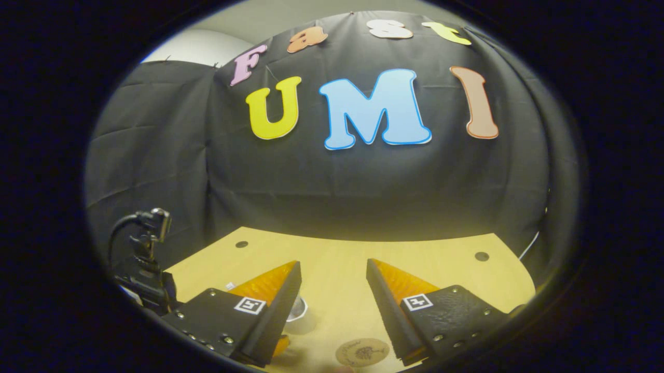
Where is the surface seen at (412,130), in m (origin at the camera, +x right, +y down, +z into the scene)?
(0.244, -0.210, 0.437)

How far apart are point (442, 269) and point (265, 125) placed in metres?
0.915

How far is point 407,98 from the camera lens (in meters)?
0.406

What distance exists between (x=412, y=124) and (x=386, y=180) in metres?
0.225

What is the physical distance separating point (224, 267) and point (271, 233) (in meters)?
0.303

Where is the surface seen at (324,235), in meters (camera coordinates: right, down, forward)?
(-0.035, 0.216, 0.697)

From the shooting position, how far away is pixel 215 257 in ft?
1.516

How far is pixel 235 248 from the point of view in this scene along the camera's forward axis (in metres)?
0.544

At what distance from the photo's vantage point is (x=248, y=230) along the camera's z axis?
716 mm

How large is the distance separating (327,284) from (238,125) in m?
0.888

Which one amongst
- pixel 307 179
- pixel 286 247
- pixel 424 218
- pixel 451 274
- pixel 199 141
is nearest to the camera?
pixel 451 274

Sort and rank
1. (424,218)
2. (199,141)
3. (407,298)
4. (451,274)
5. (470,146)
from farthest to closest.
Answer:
1. (199,141)
2. (424,218)
3. (470,146)
4. (451,274)
5. (407,298)

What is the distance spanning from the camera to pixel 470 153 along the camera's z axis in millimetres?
376

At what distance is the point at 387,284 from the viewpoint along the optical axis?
9.6 cm

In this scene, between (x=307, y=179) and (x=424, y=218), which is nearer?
(x=424, y=218)

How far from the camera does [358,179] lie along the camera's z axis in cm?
57.3

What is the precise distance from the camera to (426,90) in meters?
0.367

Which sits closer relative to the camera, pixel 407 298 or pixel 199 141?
pixel 407 298

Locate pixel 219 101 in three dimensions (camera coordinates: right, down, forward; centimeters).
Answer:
(-71.7, -65.0, 71.9)

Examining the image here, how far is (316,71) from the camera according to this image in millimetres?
516

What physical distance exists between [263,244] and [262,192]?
0.962 feet

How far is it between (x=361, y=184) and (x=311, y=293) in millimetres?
423

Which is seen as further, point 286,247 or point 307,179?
point 307,179
